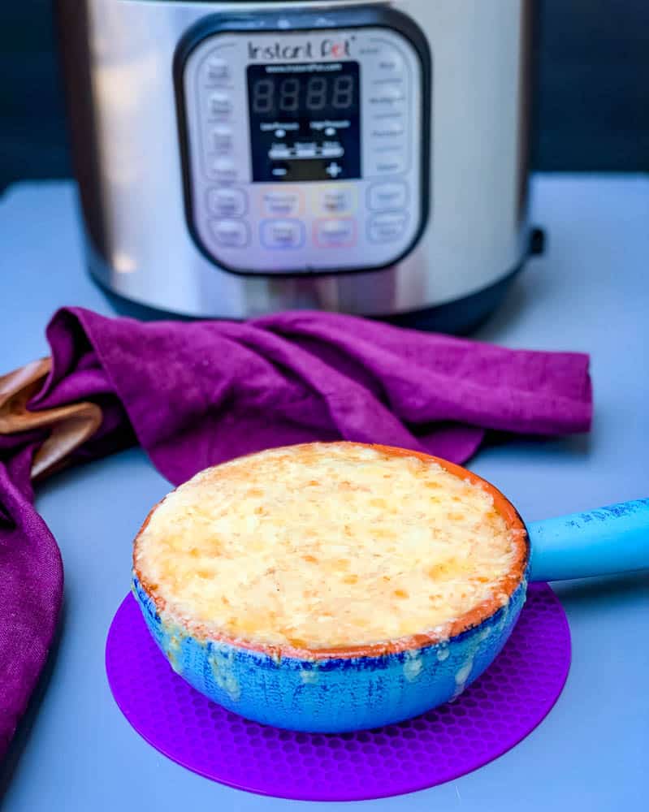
Q: What's the span of the melted cheese topping along its longest direction?
A: 15.9 cm
Q: How wide is the blue ceramic bowl located at (344, 672) from the gripper's point of view?
A: 12.5 cm
Q: From this photo, how wide is the digital display screen?
A: 6.1 cm
Q: the cooker control panel how wide
A: 13.9 cm
Q: Of the two, the cooker control panel and the blue ceramic bowl located at (344, 672), which one is farther back?
A: the cooker control panel
Q: Between the digital display screen and the purple silicone trivet, which is at greater depth?
A: the digital display screen
